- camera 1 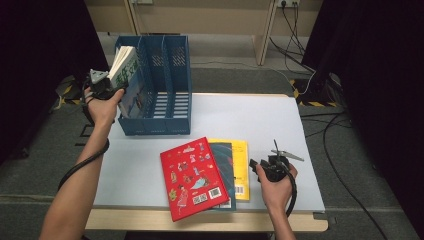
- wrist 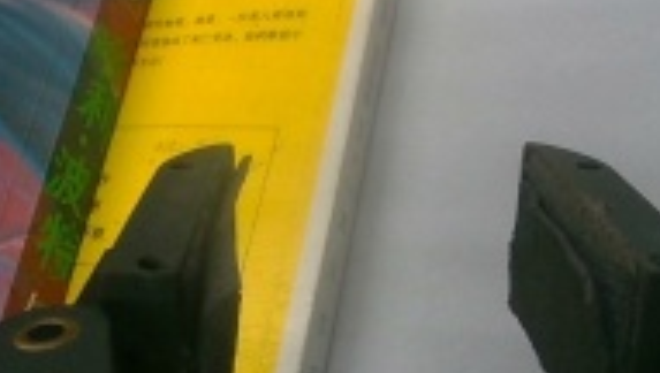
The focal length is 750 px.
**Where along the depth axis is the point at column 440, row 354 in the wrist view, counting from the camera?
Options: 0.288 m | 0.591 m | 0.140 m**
0.140 m

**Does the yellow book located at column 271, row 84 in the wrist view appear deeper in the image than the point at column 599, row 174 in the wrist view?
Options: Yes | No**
Yes

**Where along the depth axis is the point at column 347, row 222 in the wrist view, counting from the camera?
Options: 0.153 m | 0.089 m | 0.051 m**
0.153 m

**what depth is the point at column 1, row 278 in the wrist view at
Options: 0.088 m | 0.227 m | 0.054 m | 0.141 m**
0.141 m

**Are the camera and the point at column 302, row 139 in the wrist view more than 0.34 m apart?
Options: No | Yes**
No

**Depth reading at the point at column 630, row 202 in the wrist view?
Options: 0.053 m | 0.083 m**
0.083 m

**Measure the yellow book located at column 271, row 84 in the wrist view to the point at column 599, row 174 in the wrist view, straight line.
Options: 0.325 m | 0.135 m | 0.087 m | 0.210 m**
0.087 m

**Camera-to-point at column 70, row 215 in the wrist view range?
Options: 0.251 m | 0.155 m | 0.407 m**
0.155 m

